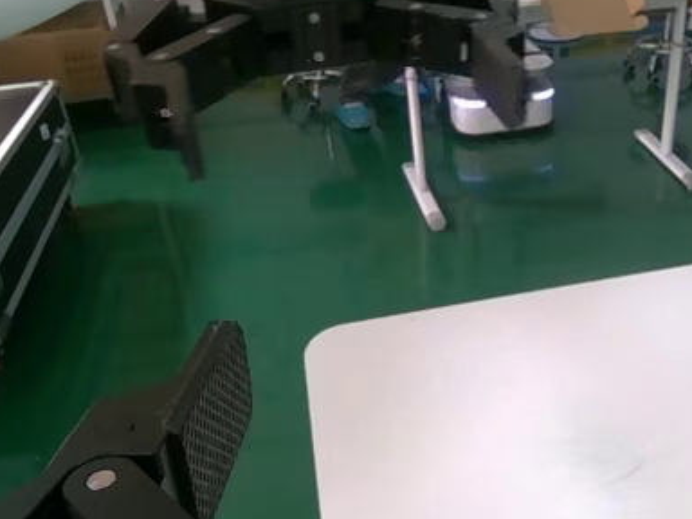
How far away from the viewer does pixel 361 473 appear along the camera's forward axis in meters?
0.685

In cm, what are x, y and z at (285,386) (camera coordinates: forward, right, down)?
(206.0, -15.0, 33.0)

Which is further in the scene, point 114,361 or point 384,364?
point 114,361

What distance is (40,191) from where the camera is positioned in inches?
101.64

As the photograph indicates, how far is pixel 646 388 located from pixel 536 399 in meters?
0.109

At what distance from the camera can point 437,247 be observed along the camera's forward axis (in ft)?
8.554

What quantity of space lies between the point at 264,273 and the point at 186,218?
53.4 cm

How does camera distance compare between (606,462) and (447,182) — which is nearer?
(606,462)

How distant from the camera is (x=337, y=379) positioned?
804 millimetres

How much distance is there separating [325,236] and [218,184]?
67.0cm

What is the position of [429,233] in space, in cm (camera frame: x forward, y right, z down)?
(269.5, 29.3, -8.9)

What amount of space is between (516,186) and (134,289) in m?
1.402

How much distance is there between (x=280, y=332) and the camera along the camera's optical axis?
2276 millimetres

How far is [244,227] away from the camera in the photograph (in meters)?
2.868

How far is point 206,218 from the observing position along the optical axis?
9.699ft

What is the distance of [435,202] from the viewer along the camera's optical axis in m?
2.826

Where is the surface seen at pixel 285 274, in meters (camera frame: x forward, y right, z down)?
(2.556, -0.184, 0.051)

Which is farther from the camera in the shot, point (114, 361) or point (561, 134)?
point (561, 134)

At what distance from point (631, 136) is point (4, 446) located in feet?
8.396

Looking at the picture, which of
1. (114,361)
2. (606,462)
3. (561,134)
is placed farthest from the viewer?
(561,134)

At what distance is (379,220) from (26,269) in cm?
113.5

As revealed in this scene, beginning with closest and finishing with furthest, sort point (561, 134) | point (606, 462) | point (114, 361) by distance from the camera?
1. point (606, 462)
2. point (114, 361)
3. point (561, 134)

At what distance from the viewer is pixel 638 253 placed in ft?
7.989
